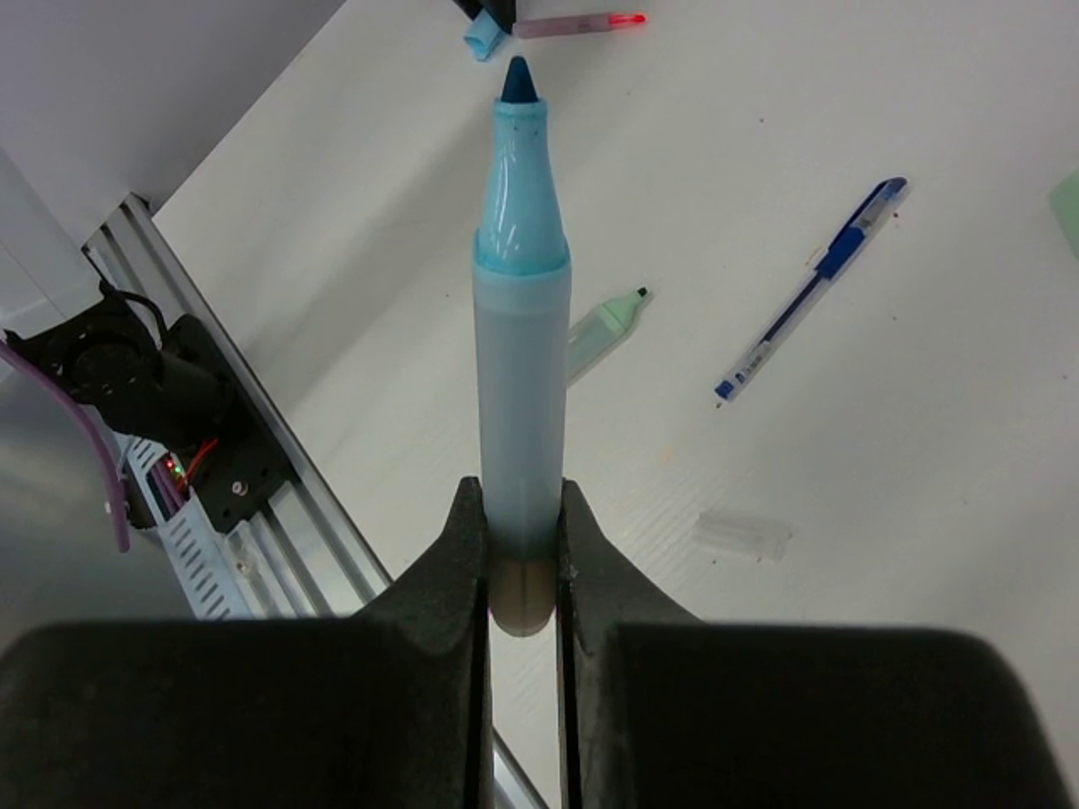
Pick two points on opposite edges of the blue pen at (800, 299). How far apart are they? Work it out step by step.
Actual size ≈ 15.0 cm
Edge pixels: (720, 396), (902, 178)
Size in pixels = √((902 - 720)² + (396 - 178)²) = 284 px
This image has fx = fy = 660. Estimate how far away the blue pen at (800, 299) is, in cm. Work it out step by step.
Distance from the camera = focal length × actual size / size in pixels = 660 × 15.0 / 284 = 34.9 cm
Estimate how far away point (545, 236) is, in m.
0.087
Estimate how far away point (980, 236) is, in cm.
32.6
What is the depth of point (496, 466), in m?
0.110
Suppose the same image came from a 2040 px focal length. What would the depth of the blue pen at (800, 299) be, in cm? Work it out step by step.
Distance from the camera = focal length × actual size / size in pixels = 2040 × 15.0 / 284 = 107.7 cm
